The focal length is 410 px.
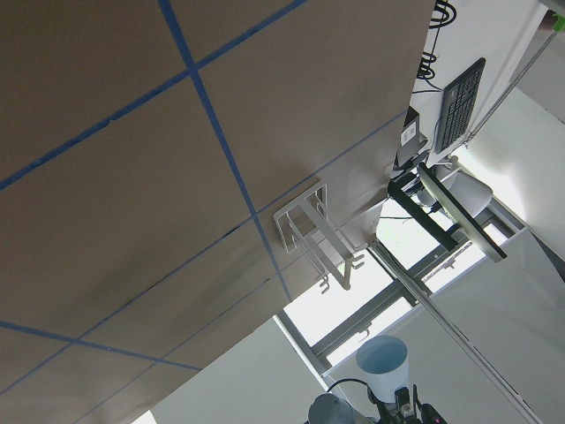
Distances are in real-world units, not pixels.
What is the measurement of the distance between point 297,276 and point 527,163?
1.891 m

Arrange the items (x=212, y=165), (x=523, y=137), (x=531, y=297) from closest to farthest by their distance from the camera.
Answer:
(x=212, y=165), (x=523, y=137), (x=531, y=297)

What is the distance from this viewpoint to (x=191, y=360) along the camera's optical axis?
1.294 meters

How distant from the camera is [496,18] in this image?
3.436ft

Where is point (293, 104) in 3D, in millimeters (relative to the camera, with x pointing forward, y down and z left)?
(608, -163, -16)

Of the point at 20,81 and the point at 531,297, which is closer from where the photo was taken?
the point at 20,81

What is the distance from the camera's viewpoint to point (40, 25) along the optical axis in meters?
0.322

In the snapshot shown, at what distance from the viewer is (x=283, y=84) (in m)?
0.559

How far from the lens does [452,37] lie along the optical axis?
978 mm

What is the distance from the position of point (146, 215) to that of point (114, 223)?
0.150ft

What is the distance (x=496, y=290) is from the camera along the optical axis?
2762 mm

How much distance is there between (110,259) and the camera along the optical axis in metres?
0.619

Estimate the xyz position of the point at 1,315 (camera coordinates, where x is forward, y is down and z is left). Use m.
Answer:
(0.559, 0.139, 0.385)

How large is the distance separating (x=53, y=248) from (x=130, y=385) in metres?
0.732

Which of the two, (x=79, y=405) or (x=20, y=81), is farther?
(x=79, y=405)

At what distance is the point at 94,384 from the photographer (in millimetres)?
949

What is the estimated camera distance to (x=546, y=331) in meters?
2.647

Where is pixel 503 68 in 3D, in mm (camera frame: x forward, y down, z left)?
(1354, -483, -730)

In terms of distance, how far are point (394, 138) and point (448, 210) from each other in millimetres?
367

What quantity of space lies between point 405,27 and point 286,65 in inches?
9.20

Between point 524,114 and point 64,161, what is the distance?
7.949 ft

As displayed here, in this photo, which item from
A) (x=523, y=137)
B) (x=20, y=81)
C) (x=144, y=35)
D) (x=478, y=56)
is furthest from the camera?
(x=523, y=137)

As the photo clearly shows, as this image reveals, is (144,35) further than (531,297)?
No
